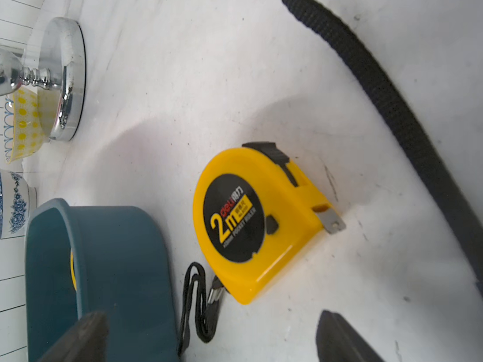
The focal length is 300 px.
the yellow-dotted cup near x=24, y=125 lateral offset from jaws: Left 27.0 centimetres.
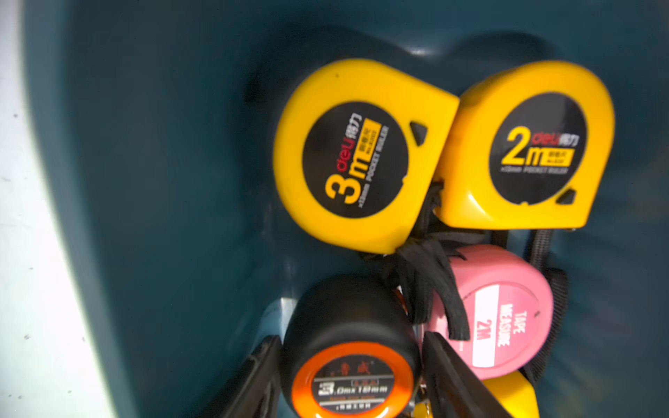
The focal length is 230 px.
the black-and-orange tape measure near x=347, y=311 lateral offset from jaws: Right 0.2 centimetres.
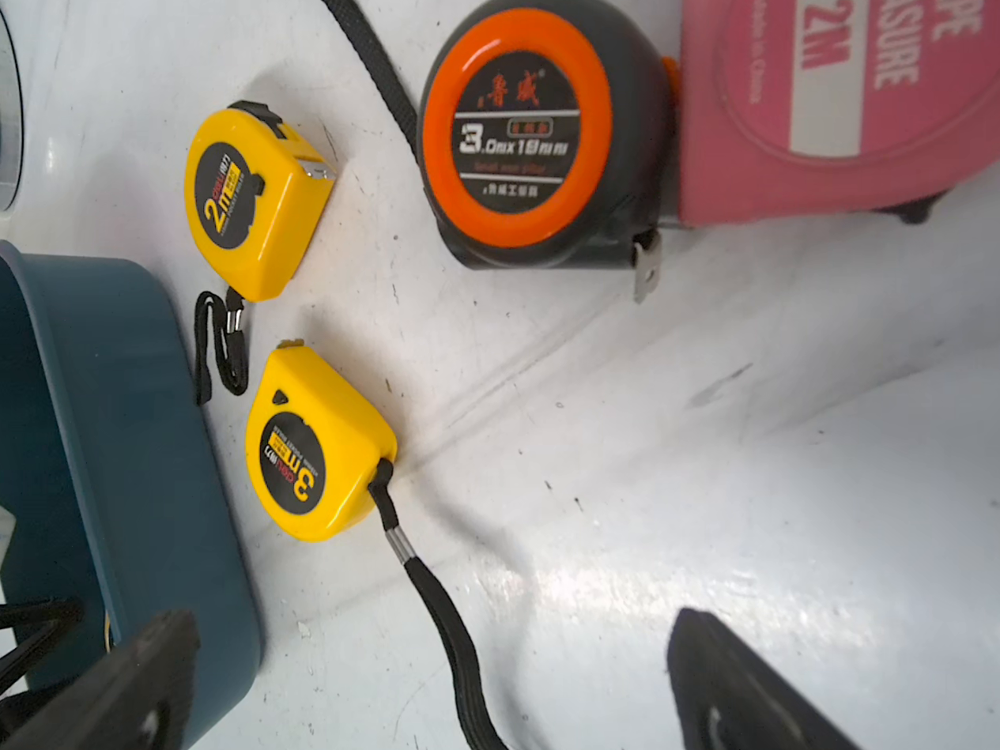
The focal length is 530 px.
the dark teal storage box near x=119, y=395 lateral offset from jaws: Left 14.0 centimetres.
